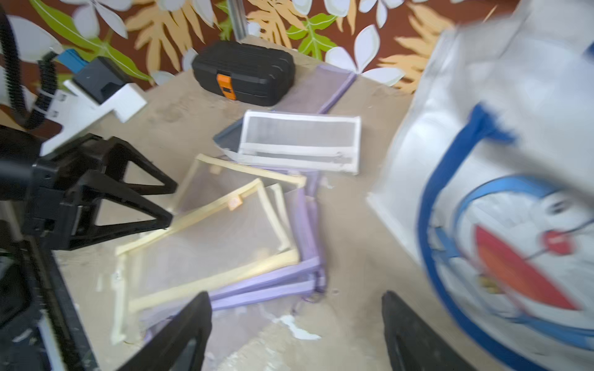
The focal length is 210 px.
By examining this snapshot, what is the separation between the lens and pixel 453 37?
0.154m

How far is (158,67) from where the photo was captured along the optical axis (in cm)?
61.6

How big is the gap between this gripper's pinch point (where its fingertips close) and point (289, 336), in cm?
20.3

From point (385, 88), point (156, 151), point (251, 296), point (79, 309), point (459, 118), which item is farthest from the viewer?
point (385, 88)

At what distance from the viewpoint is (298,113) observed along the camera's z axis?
477 mm

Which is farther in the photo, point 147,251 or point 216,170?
point 216,170

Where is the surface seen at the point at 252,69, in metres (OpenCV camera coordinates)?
(-0.096, -0.243, 0.471)

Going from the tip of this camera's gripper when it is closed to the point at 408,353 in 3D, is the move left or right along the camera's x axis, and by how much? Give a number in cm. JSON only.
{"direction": "right", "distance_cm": 4.1}

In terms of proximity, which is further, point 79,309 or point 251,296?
point 79,309

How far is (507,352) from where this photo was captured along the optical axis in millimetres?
179

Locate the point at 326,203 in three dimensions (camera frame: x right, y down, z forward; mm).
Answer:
(52, 29, 352)

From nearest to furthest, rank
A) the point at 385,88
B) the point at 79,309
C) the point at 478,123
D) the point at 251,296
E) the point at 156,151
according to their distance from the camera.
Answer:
the point at 478,123 < the point at 251,296 < the point at 79,309 < the point at 156,151 < the point at 385,88

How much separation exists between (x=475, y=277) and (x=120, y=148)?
0.411 meters

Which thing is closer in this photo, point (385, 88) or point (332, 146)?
point (332, 146)

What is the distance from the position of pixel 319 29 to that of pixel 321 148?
0.393 m

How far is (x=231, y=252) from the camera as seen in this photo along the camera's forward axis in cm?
28.9

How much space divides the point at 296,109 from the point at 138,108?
1.119 feet

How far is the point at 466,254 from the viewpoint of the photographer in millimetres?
212

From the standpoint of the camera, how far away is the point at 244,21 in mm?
722

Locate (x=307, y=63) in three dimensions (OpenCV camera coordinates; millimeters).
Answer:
(34, -330, 605)

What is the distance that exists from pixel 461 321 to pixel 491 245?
0.079 m

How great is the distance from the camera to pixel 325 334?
0.838 feet

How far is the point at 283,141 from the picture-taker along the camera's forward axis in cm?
38.5

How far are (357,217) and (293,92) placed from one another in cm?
34.2

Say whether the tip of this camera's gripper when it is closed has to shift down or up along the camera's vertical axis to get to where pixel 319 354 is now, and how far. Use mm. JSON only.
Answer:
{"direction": "down", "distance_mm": 136}

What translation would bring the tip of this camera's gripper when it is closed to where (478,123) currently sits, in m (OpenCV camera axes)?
(0.116, -0.087, 0.037)

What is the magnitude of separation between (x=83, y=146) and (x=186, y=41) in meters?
0.593
